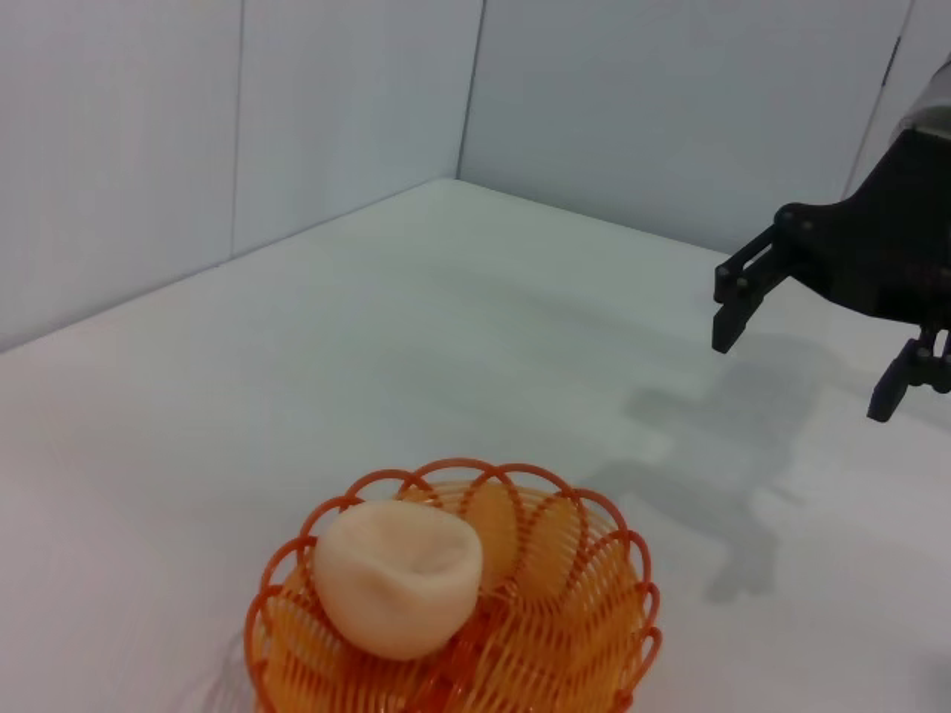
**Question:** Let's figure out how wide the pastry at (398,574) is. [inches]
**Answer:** About 2.4 in.

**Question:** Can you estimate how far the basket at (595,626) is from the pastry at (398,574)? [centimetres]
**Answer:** About 8.1 cm.

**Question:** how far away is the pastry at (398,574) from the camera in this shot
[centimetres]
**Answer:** About 31.5 cm.

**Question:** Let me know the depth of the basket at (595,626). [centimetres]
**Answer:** About 34.2 cm.

